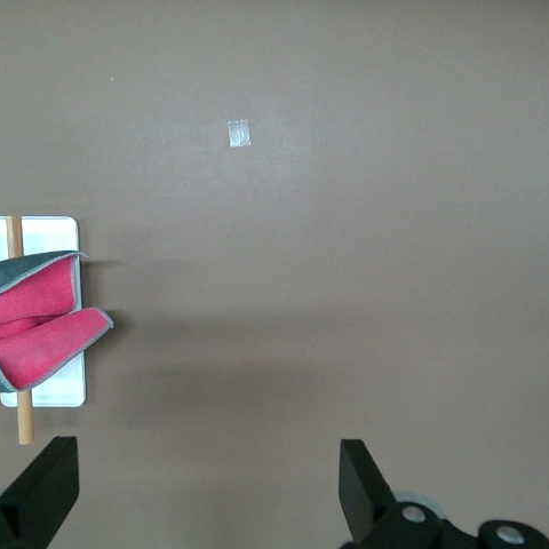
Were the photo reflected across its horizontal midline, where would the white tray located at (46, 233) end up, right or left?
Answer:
left
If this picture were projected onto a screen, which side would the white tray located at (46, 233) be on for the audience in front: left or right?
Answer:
left
